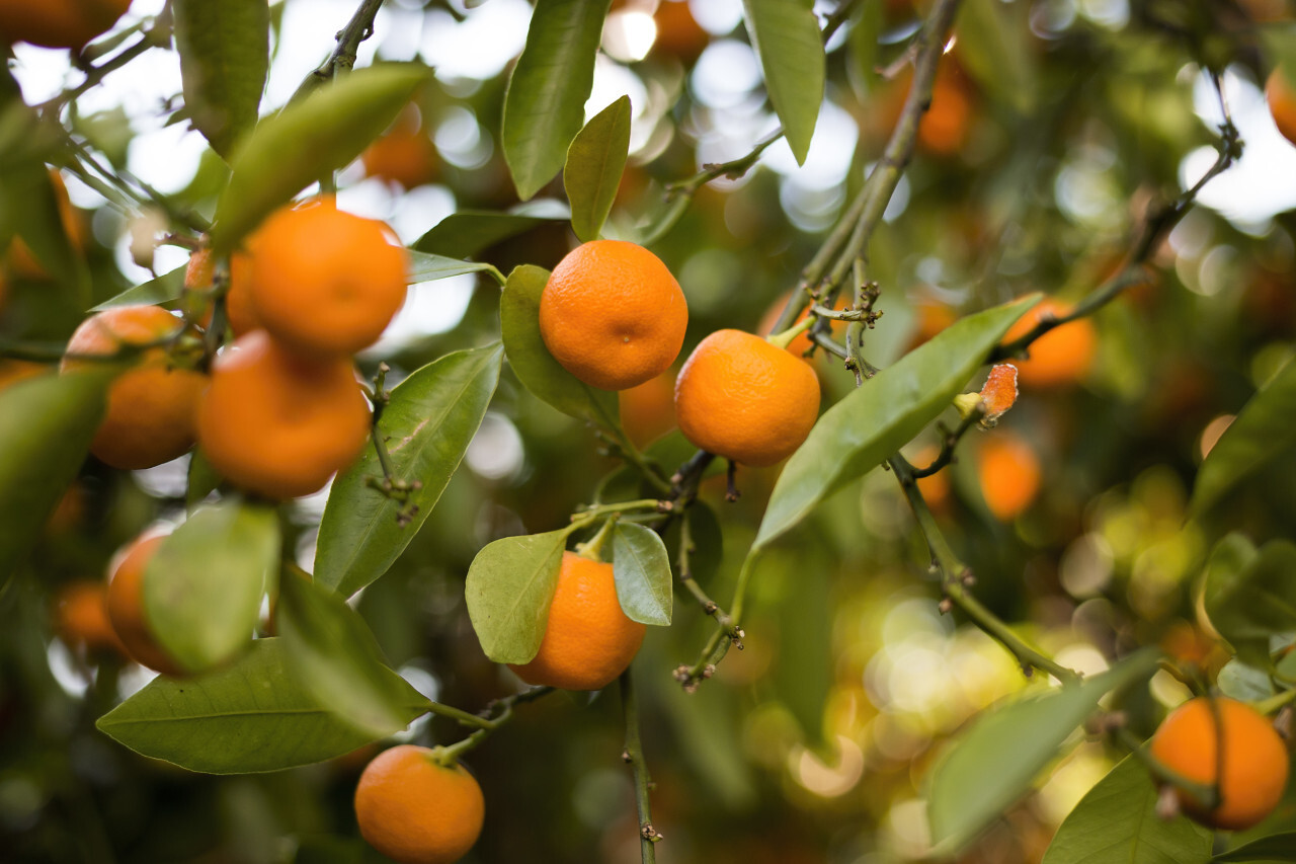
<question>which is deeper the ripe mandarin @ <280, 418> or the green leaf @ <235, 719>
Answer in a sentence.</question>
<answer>It's the green leaf.</answer>
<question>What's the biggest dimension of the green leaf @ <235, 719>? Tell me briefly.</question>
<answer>Approximately 11.1 centimetres.</answer>
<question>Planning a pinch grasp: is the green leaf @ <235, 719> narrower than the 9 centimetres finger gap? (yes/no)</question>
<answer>Yes.</answer>
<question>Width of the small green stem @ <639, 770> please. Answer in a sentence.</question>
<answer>It's about 0.5 centimetres across.</answer>
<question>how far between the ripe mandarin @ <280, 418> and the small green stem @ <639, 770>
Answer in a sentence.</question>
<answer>My estimate is 18.9 centimetres.</answer>
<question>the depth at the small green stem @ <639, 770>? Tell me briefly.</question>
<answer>Depth: 38.9 centimetres.</answer>
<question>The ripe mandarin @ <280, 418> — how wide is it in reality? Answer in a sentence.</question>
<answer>I'd put it at 4.4 centimetres.</answer>
